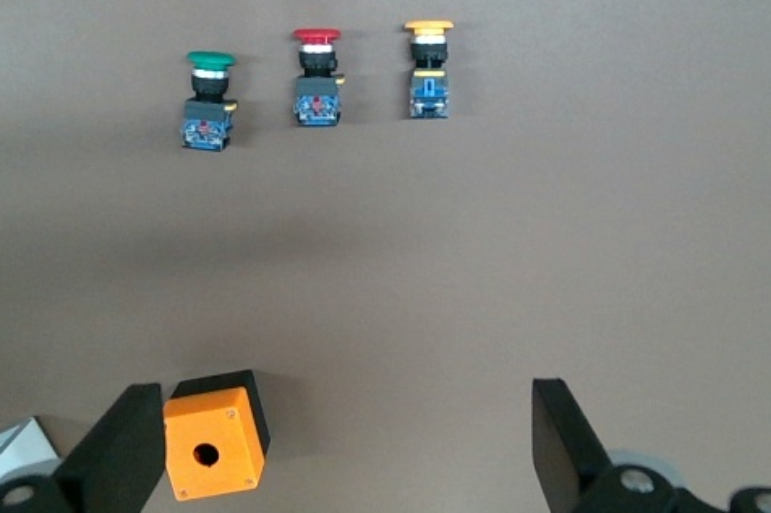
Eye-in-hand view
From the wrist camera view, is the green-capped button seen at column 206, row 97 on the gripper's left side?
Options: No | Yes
Yes
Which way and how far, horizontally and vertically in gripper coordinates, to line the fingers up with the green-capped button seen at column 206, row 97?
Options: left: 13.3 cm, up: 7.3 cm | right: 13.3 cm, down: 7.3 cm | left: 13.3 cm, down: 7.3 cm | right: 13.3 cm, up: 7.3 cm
left: 13.3 cm, up: 7.3 cm
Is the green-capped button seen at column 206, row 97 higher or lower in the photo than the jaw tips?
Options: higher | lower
higher
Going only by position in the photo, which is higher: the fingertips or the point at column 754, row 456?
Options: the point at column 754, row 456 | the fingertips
the fingertips
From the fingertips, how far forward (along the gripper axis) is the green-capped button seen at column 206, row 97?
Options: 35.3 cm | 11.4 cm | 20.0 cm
35.3 cm
